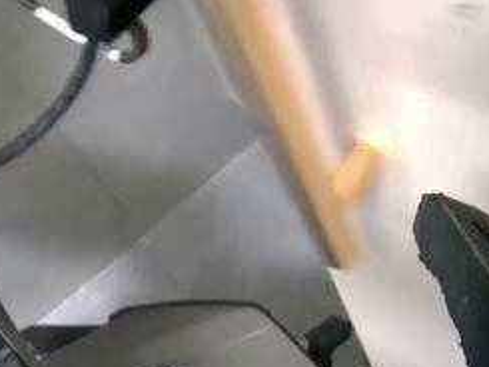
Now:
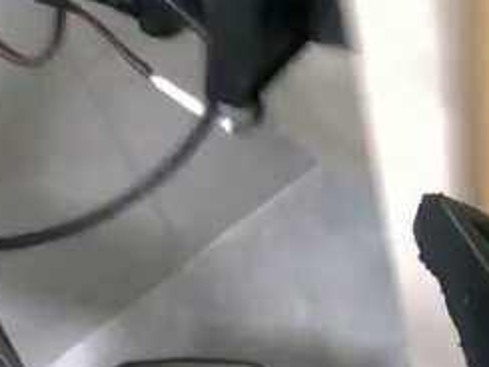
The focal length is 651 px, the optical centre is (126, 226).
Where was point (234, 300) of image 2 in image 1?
[234, 236]
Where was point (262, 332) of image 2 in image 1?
[264, 267]
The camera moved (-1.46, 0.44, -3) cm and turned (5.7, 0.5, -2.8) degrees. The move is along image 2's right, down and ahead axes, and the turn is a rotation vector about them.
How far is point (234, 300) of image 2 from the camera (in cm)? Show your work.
Same point in image 1: (234, 236)
Lens distortion: small
With the camera's turn undone = (234, 236) rotated by (-5.7, -0.5, 2.8) degrees = (227, 306)
Shift in x = 227 - 234 = -7 px, too small to triangulate
Estimated depth ~ 98.6 cm
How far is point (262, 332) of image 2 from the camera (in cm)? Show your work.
Same point in image 1: (264, 267)
Lens distortion: small
With the camera's turn undone = (264, 267) rotated by (-5.7, -0.5, 2.8) degrees = (256, 339)
Shift in y = 339 - 332 = 7 px, too small to triangulate
Estimated depth ~ 93.6 cm
